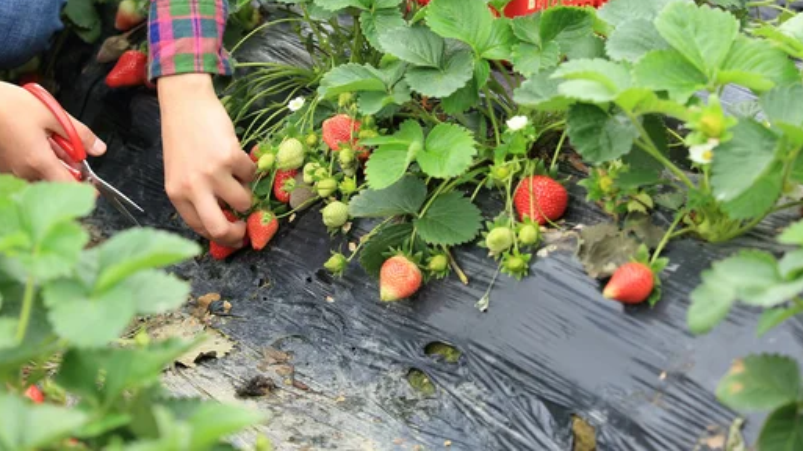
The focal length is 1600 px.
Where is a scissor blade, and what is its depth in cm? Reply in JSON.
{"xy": [110, 190], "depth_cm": 137.3}
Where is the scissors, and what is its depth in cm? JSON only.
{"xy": [80, 155], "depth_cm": 129.1}
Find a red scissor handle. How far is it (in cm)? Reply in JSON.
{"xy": [66, 127], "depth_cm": 128.0}
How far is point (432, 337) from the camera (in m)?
1.243
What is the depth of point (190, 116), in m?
1.272
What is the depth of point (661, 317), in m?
1.127
